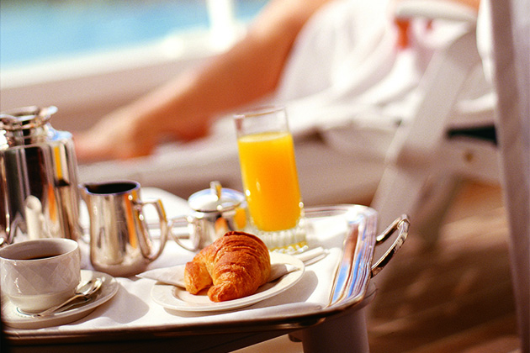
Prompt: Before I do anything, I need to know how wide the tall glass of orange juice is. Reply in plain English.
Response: The physical width of the tall glass of orange juice comes out to 7 centimetres.

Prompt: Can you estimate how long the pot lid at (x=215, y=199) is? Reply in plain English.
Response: In real life, the pot lid at (x=215, y=199) is about 7 centimetres long.

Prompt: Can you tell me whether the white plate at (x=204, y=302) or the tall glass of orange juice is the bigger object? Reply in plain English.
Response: Size-wise, of the white plate at (x=204, y=302) and the tall glass of orange juice, the bigger one is the tall glass of orange juice.

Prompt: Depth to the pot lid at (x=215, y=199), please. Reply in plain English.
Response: The camera sees the pot lid at (x=215, y=199) at a depth of 112 centimetres.

